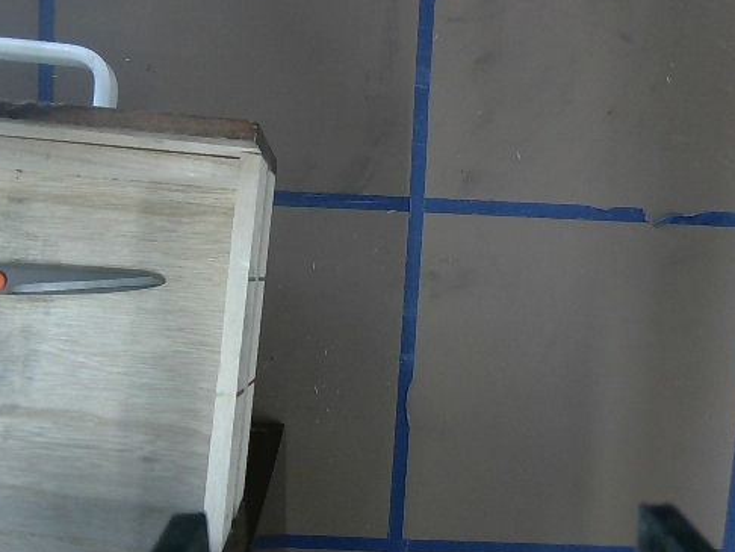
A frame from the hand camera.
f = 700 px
| measured depth of point 632,431 | 488 mm |
| farther item, point 230,218 vs point 194,91 | Point 194,91 |
| 3D distance between point 230,218 and point 194,91 | 138 mm |
| point 354,548 distance from viewpoint | 493 mm |
| point-to-point distance point 576,82–point 632,431 | 241 mm |
